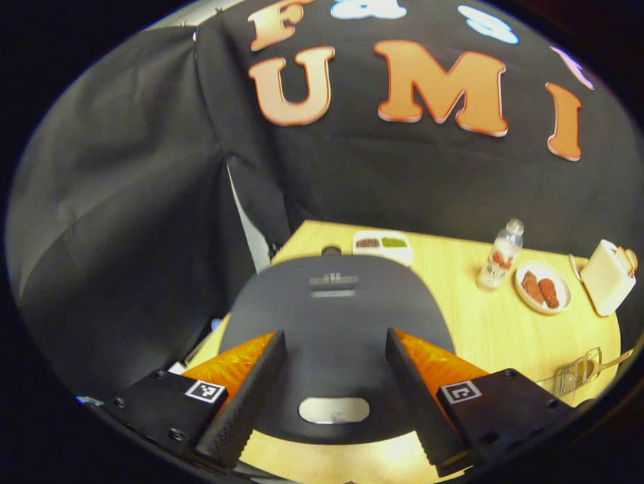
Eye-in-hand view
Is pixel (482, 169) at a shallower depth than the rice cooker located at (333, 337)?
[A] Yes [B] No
B
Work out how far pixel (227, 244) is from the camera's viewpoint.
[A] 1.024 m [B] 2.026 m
A
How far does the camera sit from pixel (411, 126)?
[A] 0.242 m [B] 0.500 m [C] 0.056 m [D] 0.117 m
B
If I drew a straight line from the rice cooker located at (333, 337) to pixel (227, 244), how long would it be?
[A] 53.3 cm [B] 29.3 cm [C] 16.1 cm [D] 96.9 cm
D
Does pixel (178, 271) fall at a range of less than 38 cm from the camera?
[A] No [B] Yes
A
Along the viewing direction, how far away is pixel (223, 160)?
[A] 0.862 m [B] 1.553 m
A
